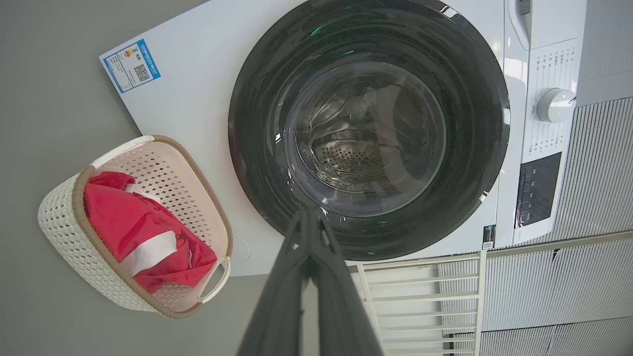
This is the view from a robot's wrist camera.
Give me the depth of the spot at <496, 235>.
46.3 cm
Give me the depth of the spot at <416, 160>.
42.9 cm
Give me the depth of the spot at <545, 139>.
38.4 cm
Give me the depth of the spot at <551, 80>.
34.5 cm
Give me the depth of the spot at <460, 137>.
37.8 cm
